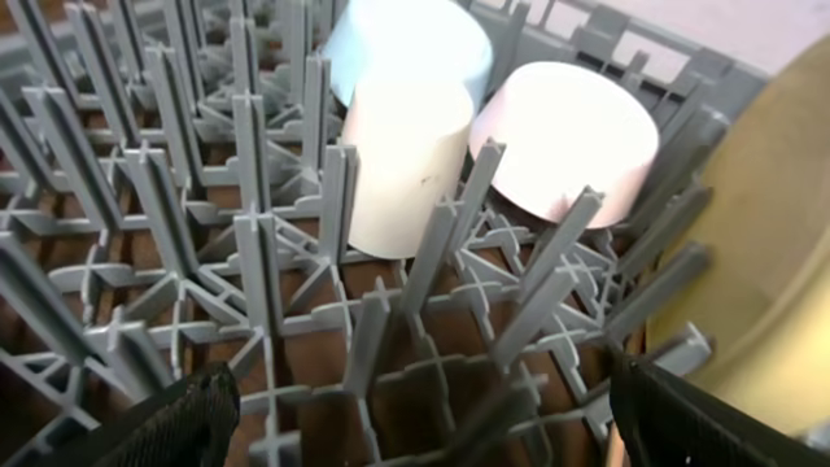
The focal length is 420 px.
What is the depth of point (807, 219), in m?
0.137
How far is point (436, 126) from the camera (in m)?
0.187
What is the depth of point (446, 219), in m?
0.176
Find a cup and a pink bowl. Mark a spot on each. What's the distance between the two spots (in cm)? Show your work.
Cup: at (403, 155), depth ~ 19.1 cm
Pink bowl: at (569, 136), depth ~ 23.0 cm
Gap across the image ~ 9.1 cm
Depth gap = 23.0 - 19.1 = 3.9 cm
Total distance = sqrt(gap across the image**2 + depth gap**2) = sqrt(9.1**2 + 3.9**2) = 9.9 cm
